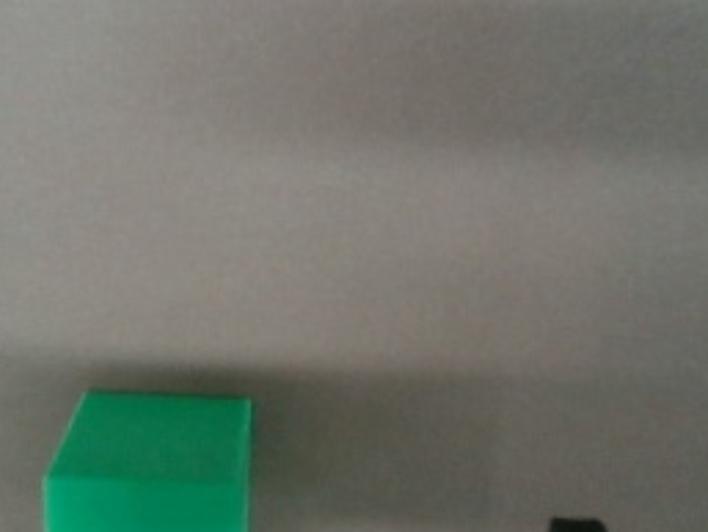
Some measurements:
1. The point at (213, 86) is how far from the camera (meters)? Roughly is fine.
0.19 m.
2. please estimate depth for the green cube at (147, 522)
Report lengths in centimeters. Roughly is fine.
19 cm.
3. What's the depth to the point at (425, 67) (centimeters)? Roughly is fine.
19 cm.
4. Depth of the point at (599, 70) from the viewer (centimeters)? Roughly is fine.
19 cm.
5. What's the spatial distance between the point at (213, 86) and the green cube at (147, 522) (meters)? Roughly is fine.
0.08 m.
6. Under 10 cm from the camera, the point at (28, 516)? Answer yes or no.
No.
